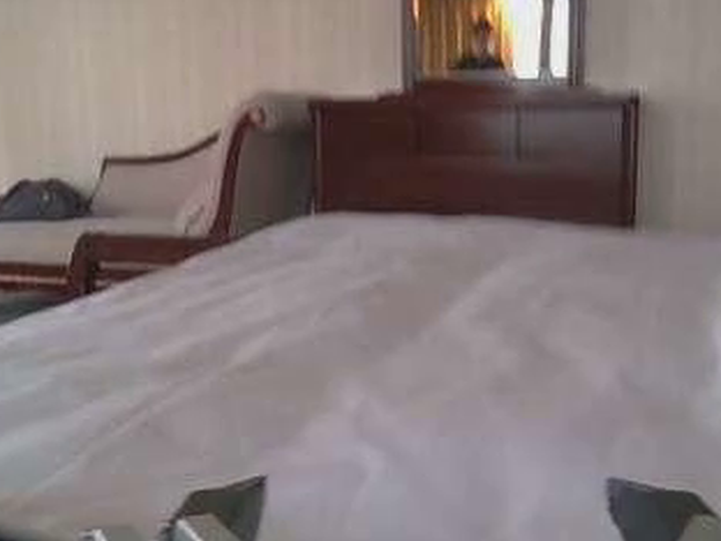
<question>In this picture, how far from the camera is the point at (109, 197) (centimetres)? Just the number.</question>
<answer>407.0</answer>
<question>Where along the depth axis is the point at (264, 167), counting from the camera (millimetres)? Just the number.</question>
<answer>3307</answer>
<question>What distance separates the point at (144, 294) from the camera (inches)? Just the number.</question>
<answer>43.7</answer>
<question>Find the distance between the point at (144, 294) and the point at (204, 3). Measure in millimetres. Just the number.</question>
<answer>3056</answer>
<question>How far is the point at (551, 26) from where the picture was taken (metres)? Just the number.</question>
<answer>3.409</answer>
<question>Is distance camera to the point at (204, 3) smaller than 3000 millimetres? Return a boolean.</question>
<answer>False</answer>
